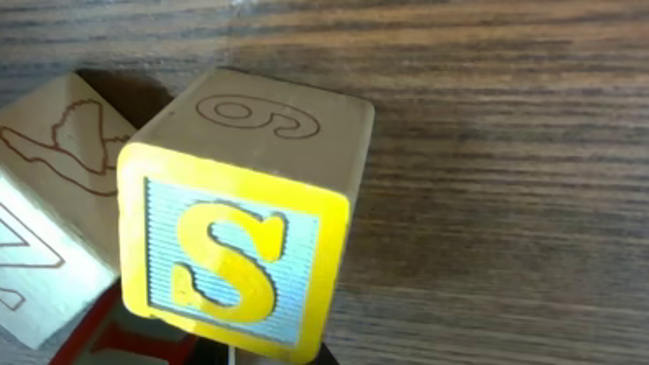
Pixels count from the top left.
**From the camera's view, does putting your hand on the left side of the yellow cube at (x=242, y=165) and pushing move the yellow cube at (x=242, y=165) toward the numeral cube at (x=9, y=227)?**
no

**Explaining to a person looking back at the camera: is the yellow cube at (x=242, y=165) on their left or right relative to the numeral cube at (x=9, y=227)?**
left

